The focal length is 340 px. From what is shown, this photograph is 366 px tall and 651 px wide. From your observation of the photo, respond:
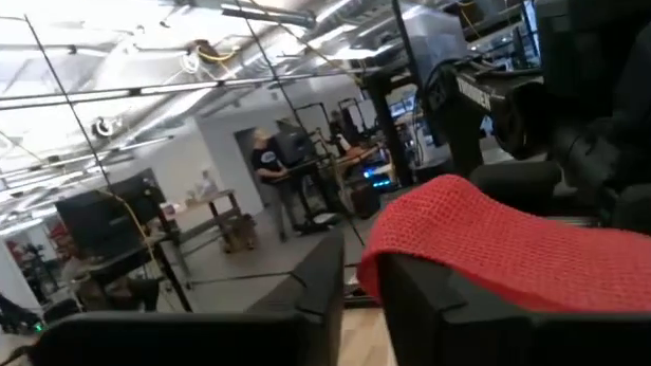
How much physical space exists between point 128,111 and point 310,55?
273.0cm

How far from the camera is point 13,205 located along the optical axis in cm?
381.9

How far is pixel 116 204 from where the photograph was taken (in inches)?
98.72

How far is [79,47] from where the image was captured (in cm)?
336.5

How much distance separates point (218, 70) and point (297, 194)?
6.665 ft

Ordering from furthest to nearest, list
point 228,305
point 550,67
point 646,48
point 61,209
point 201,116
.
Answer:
1. point 201,116
2. point 228,305
3. point 61,209
4. point 550,67
5. point 646,48

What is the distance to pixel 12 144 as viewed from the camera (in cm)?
383.3

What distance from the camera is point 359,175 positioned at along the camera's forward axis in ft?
15.709

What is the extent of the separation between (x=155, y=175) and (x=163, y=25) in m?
2.126

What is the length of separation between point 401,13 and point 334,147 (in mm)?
4085

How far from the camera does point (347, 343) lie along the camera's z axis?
27.81 inches

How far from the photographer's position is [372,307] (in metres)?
0.801

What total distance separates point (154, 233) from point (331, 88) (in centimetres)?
355.1

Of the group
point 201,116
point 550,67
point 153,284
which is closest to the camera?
point 550,67

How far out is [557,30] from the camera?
19.4 cm

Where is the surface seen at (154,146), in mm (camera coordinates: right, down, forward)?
(-2375, -507, 4780)

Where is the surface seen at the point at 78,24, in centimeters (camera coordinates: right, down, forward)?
(-214.8, -137.6, 298.8)

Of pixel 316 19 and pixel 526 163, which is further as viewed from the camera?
pixel 316 19

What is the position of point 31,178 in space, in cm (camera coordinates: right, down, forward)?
(-335.9, -5.4, 391.2)

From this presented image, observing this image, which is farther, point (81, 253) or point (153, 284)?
point (153, 284)

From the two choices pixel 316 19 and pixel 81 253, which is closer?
pixel 81 253

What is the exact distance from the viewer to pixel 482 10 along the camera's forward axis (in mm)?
4617

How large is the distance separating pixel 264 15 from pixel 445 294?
4559 millimetres
